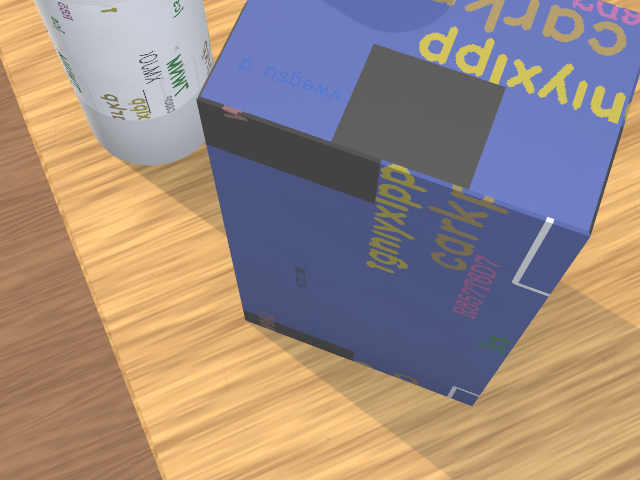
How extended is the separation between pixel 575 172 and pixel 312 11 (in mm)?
76

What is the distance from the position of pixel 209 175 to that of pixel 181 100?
46 mm

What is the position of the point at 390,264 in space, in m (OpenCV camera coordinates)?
(0.021, 0.007, 0.276)

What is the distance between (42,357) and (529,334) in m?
1.09

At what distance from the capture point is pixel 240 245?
1.020ft

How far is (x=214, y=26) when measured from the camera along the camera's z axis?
0.45m

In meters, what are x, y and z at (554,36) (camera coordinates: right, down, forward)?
(0.058, -0.051, 0.236)

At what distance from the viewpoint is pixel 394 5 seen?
0.24 m

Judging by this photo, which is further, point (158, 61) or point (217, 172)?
point (158, 61)

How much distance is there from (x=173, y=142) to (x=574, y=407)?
0.20 meters

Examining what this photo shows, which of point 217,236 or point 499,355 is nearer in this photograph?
point 499,355

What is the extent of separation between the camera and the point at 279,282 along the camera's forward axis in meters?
0.33

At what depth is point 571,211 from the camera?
0.713ft

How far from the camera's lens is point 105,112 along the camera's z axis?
14.98 inches

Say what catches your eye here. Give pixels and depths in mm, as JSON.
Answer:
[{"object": "box", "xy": [414, 169], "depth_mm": 221}]

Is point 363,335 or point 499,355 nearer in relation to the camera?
point 499,355

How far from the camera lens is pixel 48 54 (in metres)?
0.44

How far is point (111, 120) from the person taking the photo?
386 millimetres
